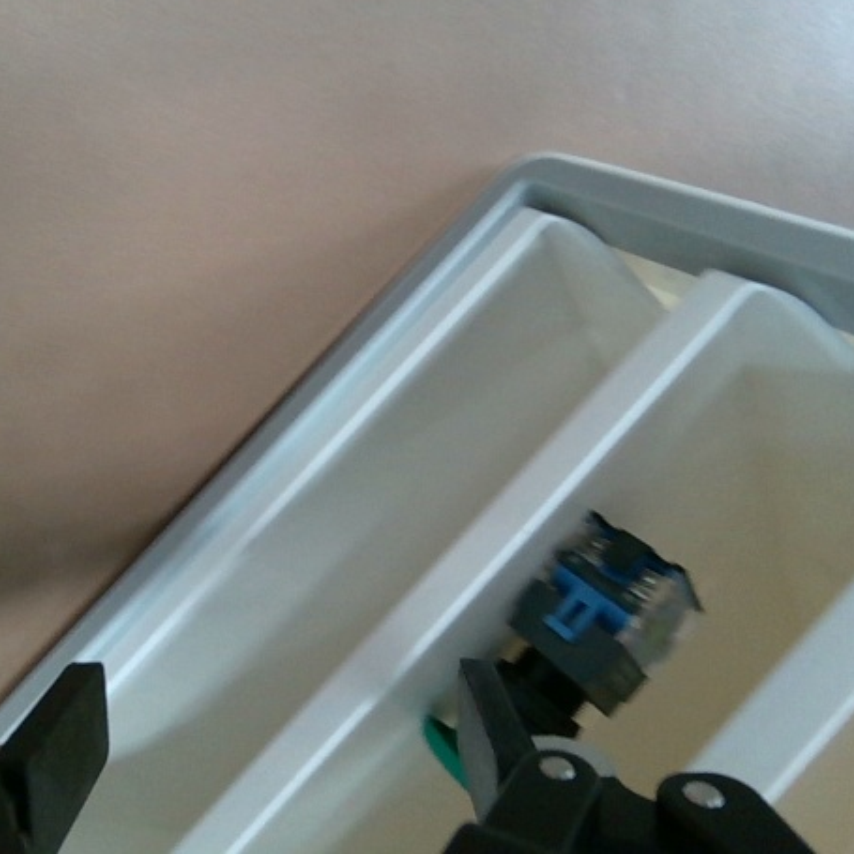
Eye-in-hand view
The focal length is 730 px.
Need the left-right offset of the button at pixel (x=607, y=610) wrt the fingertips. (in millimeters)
Looks like 77mm to the right.
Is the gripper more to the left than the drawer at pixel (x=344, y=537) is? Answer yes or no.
Yes.
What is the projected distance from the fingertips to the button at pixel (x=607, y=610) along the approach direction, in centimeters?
About 1.1cm, forward only.
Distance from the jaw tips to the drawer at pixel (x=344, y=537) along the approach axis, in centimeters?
Approximately 8.4cm.
